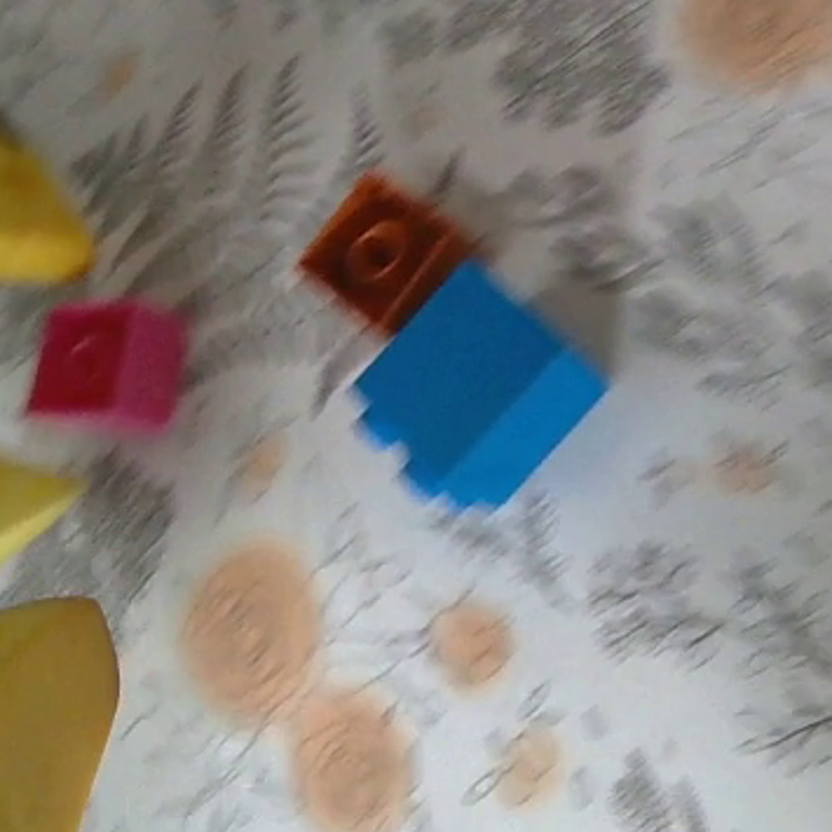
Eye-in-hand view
Input: In the image, does the orange-brown lego at (387,249) appear to the left of the gripper? Write 1 for yes and 0 for no.
Output: 1
Input: Would the gripper's fingertips need to travel more than 15 centimeters in a straight line to reach the blue lego at (474,385)? Write 1 for yes and 0 for no.
Output: 0
Input: If the robot picked up the orange-brown lego at (387,249) and carried it over to the blue lego at (474,385), would it move up or down in the image?
Output: down
